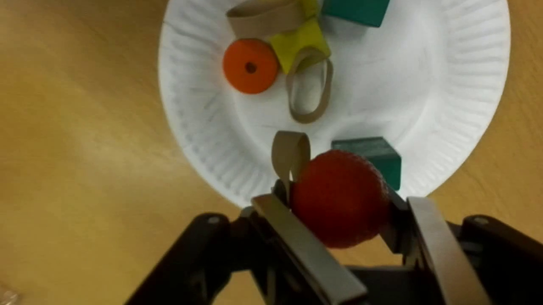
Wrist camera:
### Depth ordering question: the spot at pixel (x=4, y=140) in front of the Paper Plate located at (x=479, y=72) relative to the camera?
no

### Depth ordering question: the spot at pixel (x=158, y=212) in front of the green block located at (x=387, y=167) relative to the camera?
no

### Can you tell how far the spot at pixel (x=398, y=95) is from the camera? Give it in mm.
225 mm

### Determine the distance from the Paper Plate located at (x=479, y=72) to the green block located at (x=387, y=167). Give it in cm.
9.2 cm

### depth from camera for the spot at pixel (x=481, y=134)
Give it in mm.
229 mm

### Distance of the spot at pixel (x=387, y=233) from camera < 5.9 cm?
no

